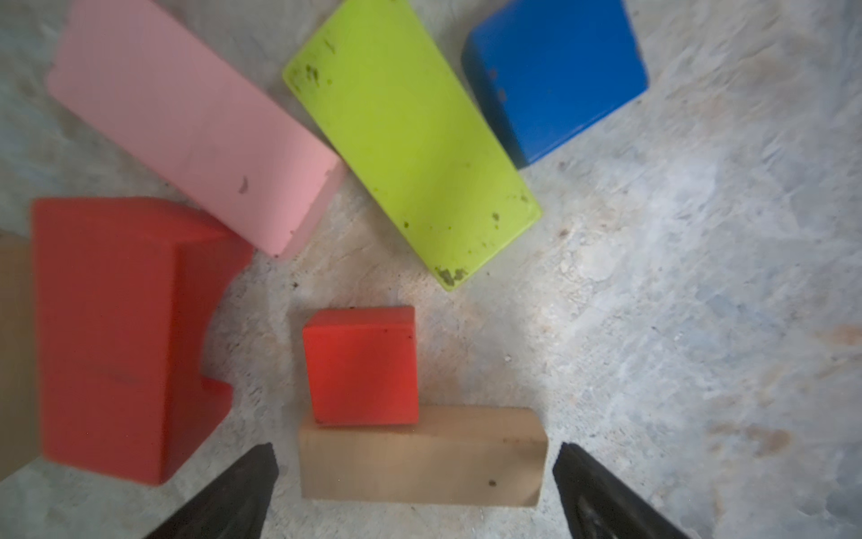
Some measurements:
If the arm picks up objects in order from the right of the image to the left, which does it grab first, the blue cube at <552, 62> or the red block at <360, 343>? the blue cube
In the camera image, which way does the gripper travel when it goes straight from the blue cube at <552, 62> over to the red block at <360, 343>: right or left? left
